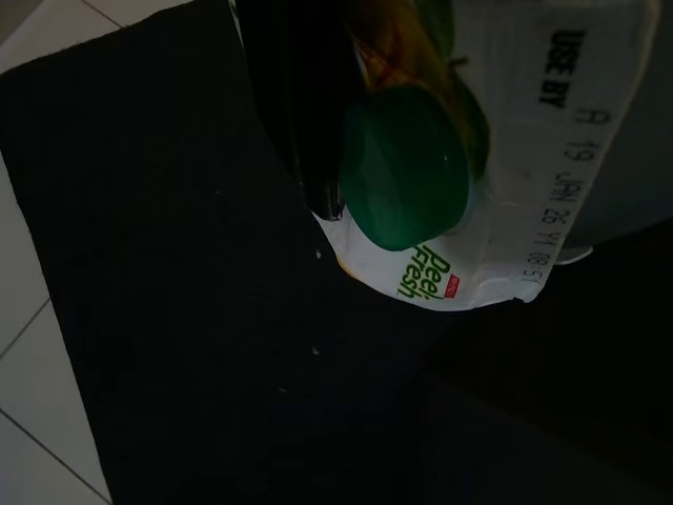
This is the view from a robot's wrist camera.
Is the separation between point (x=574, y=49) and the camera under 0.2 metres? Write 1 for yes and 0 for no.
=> 1
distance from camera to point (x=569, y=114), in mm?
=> 79 millimetres
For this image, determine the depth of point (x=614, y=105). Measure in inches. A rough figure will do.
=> 3 inches
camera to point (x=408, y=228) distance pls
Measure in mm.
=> 80 millimetres
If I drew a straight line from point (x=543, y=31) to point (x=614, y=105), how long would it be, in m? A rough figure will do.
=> 0.02 metres
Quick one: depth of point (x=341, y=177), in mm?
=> 85 millimetres
